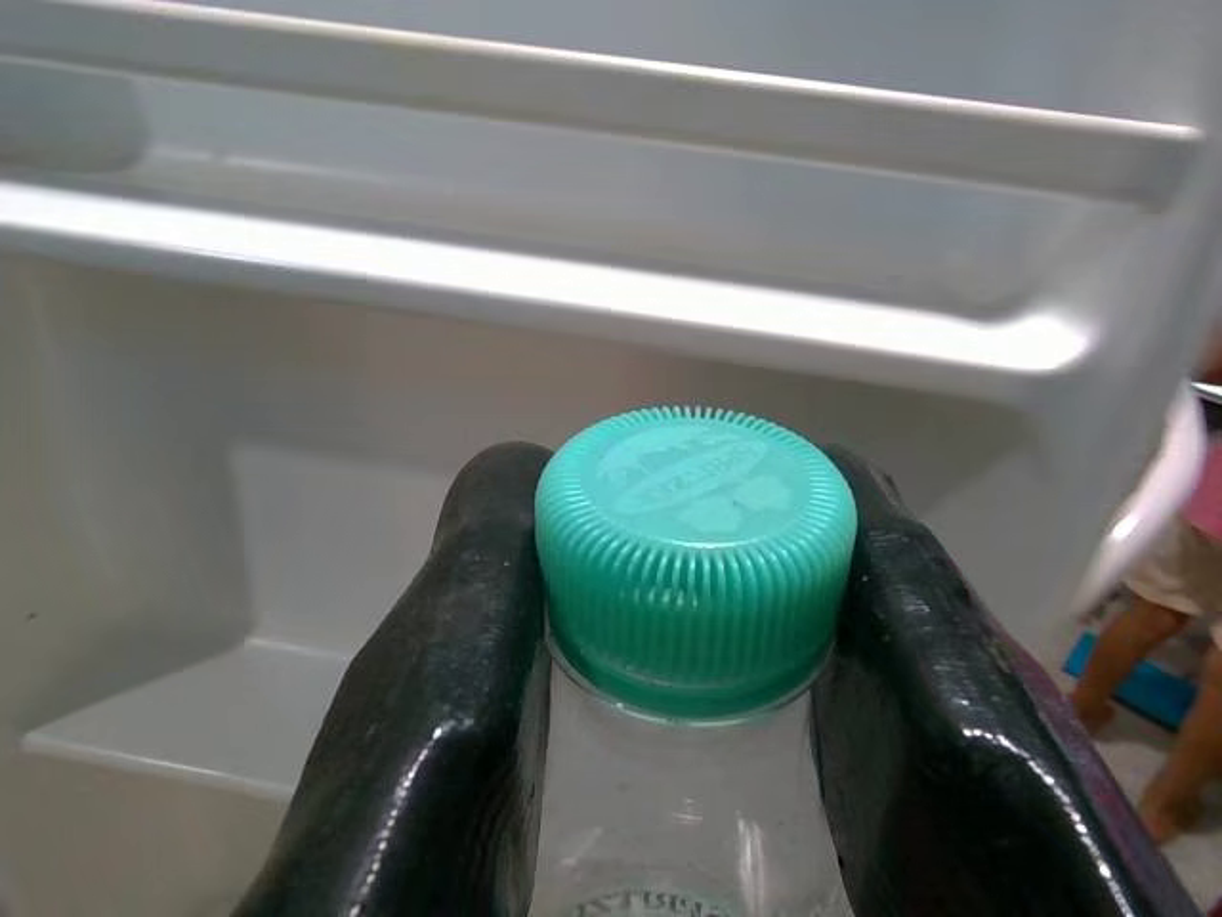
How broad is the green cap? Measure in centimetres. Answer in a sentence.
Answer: I'd estimate 2.8cm.
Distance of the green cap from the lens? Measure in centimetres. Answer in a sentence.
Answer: I'd say 6.7cm.
